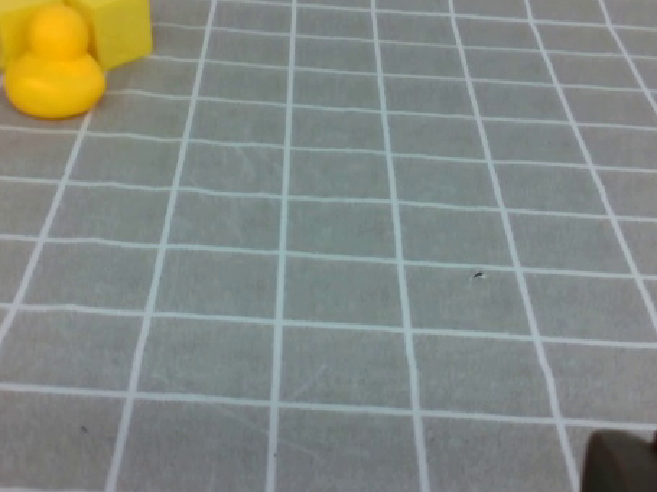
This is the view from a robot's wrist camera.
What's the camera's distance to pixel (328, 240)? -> around 38 cm
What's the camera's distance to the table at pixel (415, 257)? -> around 38 cm
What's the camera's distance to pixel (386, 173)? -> around 42 cm
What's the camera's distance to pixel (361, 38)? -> around 53 cm
